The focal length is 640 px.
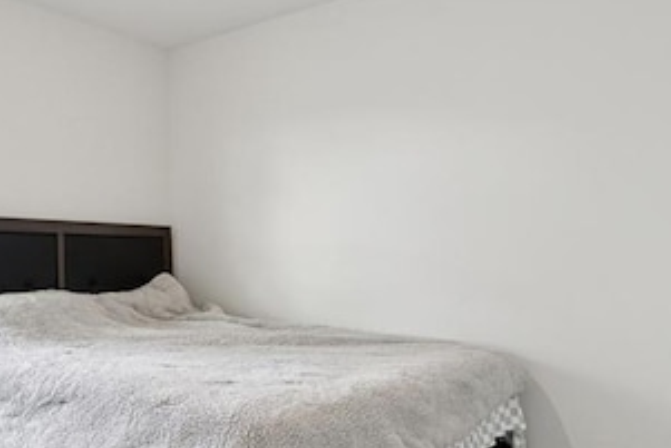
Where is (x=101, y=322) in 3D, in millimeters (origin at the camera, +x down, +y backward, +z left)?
(436, -2720, 1043)

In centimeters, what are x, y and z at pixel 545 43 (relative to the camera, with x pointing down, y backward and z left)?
(-70, -276, -80)

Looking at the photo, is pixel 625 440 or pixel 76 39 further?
pixel 76 39

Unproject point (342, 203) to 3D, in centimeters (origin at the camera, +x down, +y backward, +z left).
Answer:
(-9, -320, -2)

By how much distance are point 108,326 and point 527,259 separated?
5.82 feet

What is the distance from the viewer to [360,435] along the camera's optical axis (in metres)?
1.58

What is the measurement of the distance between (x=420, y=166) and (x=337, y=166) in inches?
17.2

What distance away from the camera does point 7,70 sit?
2993mm

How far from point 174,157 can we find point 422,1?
5.54ft

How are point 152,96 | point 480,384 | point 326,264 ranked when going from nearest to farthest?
point 480,384, point 326,264, point 152,96

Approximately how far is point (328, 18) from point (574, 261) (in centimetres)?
165

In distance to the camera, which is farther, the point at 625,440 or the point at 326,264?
the point at 326,264

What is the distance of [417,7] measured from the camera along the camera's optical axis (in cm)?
306

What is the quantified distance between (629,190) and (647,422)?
0.84 m

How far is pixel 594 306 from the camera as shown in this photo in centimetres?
259

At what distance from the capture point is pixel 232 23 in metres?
3.55

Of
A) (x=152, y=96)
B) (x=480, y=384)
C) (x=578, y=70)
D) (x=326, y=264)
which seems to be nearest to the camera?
(x=480, y=384)

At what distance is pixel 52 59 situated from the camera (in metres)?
3.21

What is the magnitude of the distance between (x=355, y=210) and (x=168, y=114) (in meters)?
1.49

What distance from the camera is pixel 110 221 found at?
349cm

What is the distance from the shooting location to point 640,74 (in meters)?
2.56

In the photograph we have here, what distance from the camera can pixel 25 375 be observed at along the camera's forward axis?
1.93m

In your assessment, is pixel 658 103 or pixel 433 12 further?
pixel 433 12
